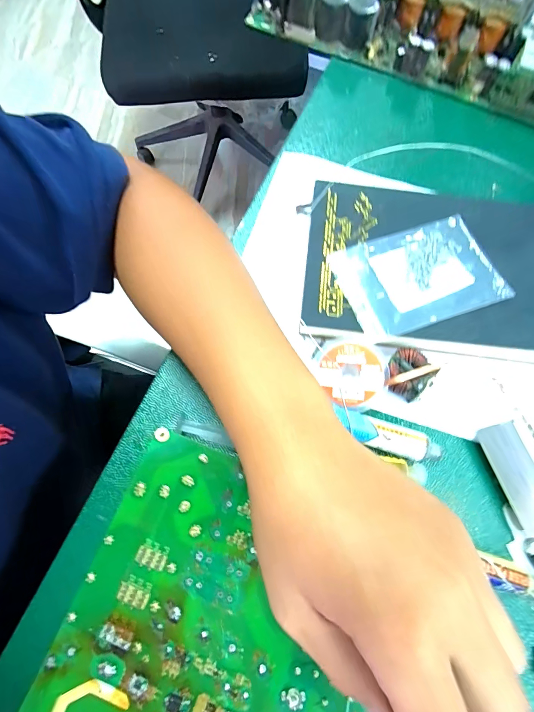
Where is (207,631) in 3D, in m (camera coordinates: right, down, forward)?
(-0.030, 0.141, 0.168)

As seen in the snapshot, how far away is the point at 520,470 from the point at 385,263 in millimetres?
170

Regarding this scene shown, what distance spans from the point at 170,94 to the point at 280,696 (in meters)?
1.050

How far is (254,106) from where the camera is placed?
3.370 ft

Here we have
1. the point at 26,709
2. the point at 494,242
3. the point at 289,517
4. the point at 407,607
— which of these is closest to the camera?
the point at 407,607

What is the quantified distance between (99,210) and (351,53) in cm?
33.4

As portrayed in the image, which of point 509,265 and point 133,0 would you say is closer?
point 509,265

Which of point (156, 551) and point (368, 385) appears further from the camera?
point (368, 385)

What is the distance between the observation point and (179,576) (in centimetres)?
17.4

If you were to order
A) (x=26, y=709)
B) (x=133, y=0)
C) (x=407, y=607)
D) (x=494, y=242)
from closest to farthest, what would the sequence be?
(x=407, y=607) < (x=26, y=709) < (x=494, y=242) < (x=133, y=0)

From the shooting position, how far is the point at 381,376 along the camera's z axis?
9.01 inches

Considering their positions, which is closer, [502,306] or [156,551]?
[156,551]

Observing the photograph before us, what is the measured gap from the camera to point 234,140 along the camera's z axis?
1.170m

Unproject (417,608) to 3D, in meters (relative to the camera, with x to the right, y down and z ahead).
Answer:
(0.046, 0.078, 0.102)

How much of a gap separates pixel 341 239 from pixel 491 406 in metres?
0.171

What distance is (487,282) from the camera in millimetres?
253

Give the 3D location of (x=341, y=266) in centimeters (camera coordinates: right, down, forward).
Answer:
(5.8, -7.0, 25.7)

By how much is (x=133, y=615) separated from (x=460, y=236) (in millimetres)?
339

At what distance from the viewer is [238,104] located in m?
0.987

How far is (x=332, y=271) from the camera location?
0.257 metres

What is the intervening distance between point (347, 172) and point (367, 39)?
0.170m

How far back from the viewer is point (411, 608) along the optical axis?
0.101 metres

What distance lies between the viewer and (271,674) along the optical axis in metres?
0.165
